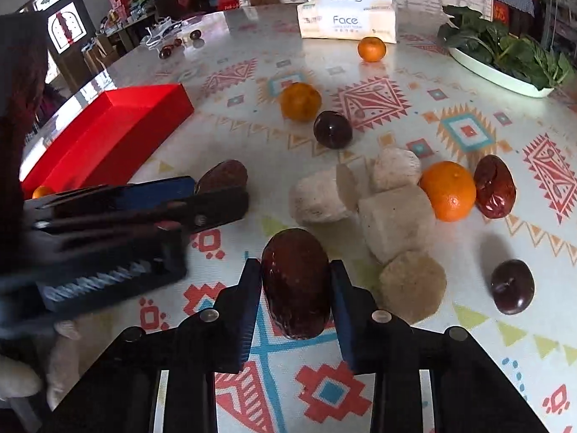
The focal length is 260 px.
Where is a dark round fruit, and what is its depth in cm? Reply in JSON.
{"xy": [332, 127], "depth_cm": 16.7}
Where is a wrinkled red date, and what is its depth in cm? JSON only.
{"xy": [496, 190], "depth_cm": 11.3}
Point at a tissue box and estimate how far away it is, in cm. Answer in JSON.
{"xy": [343, 17], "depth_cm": 28.0}
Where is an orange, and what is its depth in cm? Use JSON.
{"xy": [449, 186], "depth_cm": 11.8}
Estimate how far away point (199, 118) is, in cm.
24.5
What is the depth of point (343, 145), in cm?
17.4
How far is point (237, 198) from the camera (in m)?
0.133
